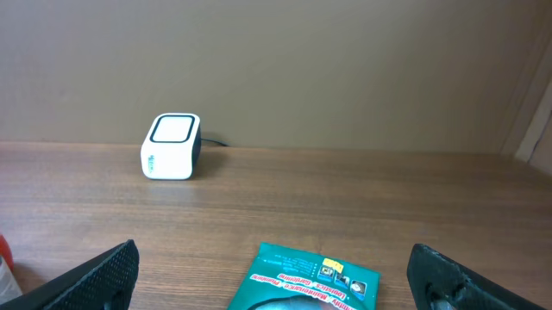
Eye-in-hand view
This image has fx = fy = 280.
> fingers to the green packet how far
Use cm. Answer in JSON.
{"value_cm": 21.1}
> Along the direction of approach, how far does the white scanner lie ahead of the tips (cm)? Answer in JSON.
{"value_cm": 37.3}
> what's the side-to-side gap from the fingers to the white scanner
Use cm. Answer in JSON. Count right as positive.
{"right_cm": -18.0}
